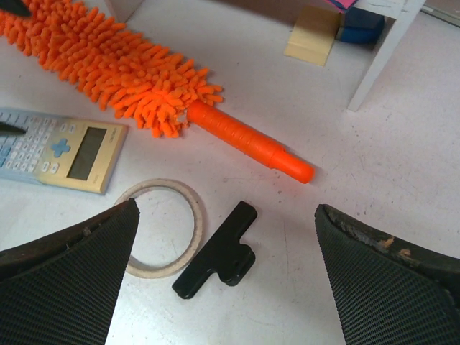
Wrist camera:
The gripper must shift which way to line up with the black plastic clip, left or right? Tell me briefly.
Left, as far as I can tell.
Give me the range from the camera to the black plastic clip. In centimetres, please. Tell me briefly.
About 25.2 cm.
